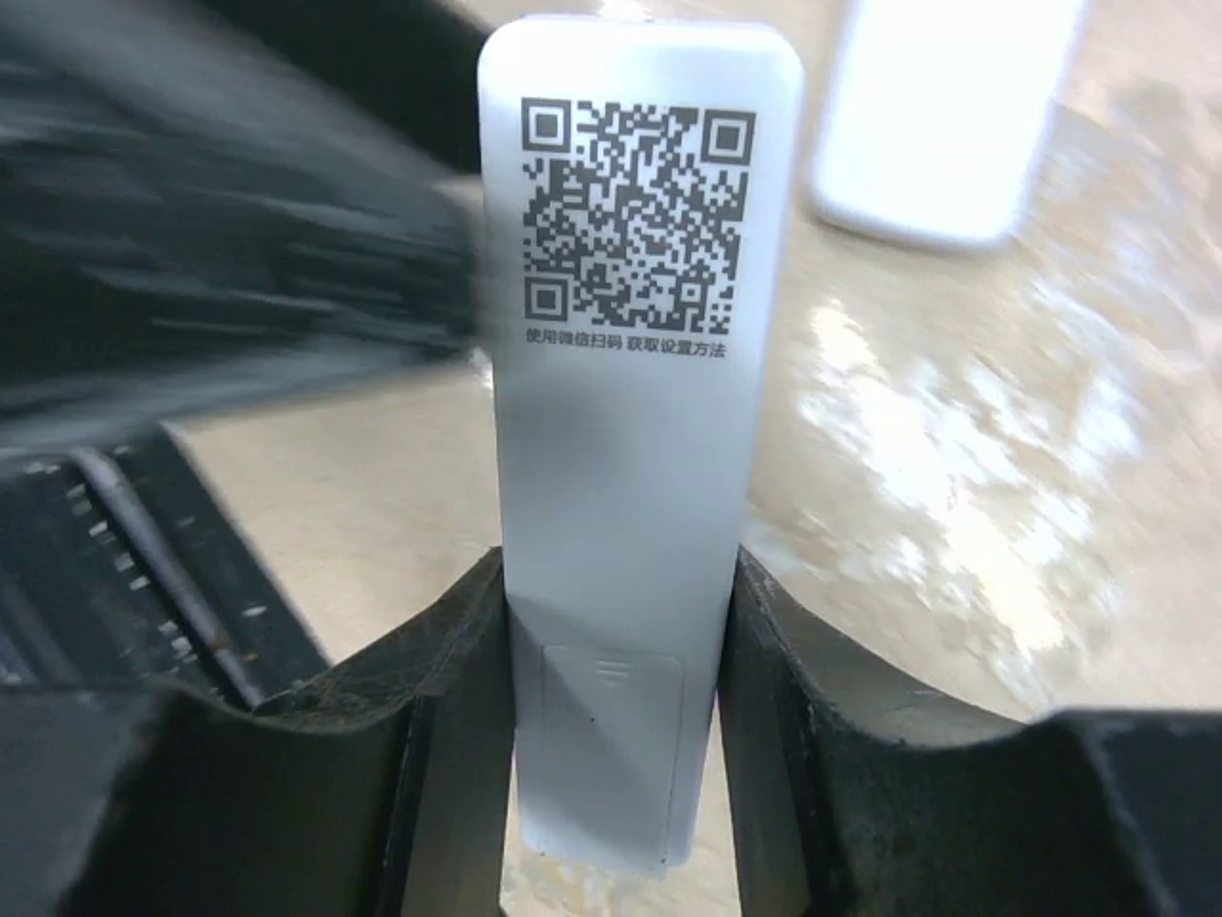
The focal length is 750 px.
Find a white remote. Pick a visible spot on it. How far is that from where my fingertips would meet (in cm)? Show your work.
Where the fingertips would meet: at (619, 560), depth ≈ 14.9 cm
White remote: at (936, 123), depth ≈ 18.9 cm
Ahead = object depth − fingertip depth = 18.9 − 14.9 = 4.0 cm
Right of the fingertips ≈ 8.0 cm
Down from the fingertips ≈ -10.6 cm
Straight-line distance = √(ahead² + right² + down²) = √(4.0² + 8.0² + (-10.6)²) = 13.9 cm
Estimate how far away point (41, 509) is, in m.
0.26
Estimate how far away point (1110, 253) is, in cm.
20.2
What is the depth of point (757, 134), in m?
0.08
